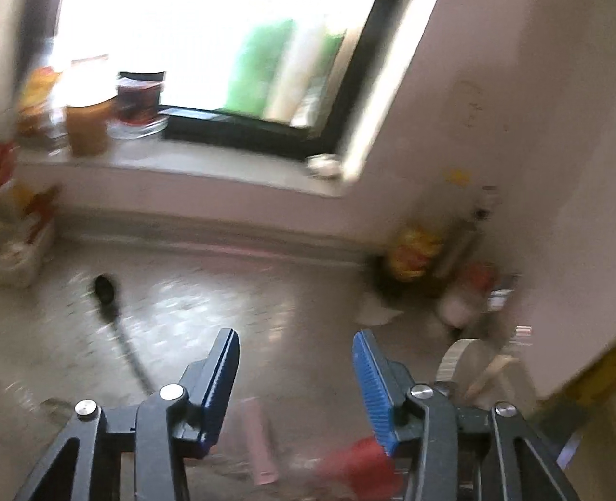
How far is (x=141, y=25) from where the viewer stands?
333 mm

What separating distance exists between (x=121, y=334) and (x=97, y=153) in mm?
261

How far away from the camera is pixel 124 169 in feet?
1.135

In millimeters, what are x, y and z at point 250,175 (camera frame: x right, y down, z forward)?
(-84, -112, 425)

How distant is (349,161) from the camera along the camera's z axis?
455 millimetres

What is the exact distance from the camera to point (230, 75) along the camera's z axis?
441mm

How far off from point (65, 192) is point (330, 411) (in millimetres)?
486

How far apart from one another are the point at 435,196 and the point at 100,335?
516 mm

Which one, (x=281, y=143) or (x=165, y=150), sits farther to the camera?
(x=281, y=143)

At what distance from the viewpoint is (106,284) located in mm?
312

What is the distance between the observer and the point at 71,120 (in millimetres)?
281

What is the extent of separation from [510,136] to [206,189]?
531mm

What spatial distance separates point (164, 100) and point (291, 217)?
0.315 meters

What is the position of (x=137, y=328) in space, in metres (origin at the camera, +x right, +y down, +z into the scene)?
(-0.209, 0.095, 0.313)

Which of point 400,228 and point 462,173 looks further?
point 400,228

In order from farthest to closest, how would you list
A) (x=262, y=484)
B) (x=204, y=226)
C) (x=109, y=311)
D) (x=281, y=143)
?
1. (x=281, y=143)
2. (x=204, y=226)
3. (x=109, y=311)
4. (x=262, y=484)

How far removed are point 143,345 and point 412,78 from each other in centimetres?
48.9

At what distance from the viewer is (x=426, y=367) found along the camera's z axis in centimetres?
42.4

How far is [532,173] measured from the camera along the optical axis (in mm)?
447

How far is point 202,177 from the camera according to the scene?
0.390 meters

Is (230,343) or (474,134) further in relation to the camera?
(474,134)

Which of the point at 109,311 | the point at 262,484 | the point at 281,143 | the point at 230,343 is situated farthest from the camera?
the point at 281,143

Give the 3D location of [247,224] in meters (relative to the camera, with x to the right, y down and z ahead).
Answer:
(-0.094, -0.040, 0.457)
